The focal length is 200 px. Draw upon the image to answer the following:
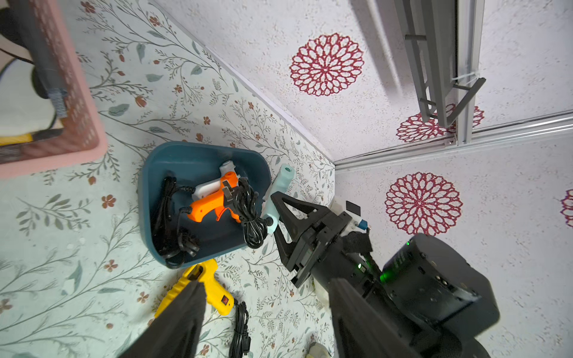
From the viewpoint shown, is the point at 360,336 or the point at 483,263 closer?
the point at 360,336

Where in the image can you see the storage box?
[198, 148]

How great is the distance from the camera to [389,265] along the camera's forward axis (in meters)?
0.199

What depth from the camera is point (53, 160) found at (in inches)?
7.00

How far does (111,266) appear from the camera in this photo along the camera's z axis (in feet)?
0.857

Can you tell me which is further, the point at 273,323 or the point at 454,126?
the point at 454,126

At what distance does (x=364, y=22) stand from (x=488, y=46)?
24.9 cm

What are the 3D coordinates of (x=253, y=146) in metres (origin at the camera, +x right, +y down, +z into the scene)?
(-0.047, -0.070, 0.480)

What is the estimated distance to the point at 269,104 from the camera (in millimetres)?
540

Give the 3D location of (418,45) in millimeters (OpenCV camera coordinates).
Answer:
(233, -197, 318)

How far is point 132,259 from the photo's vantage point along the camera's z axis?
10.98 inches

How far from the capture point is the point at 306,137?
66.7 centimetres

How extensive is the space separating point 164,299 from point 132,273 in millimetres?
56

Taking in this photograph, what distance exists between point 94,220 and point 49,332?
114 mm

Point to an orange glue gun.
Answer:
(207,204)

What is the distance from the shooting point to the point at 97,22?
0.279 meters

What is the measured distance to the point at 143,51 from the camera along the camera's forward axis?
0.320 metres

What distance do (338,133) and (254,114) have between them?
34.6 cm

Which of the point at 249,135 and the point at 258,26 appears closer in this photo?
the point at 258,26
